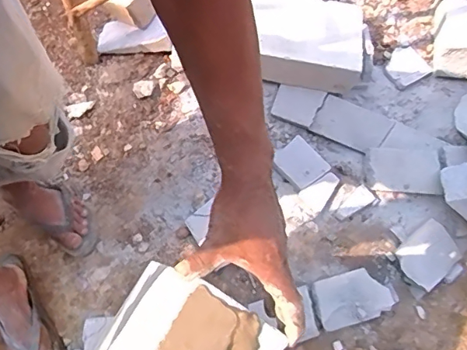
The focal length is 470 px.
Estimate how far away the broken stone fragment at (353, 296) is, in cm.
99.6
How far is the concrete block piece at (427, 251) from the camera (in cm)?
103.4
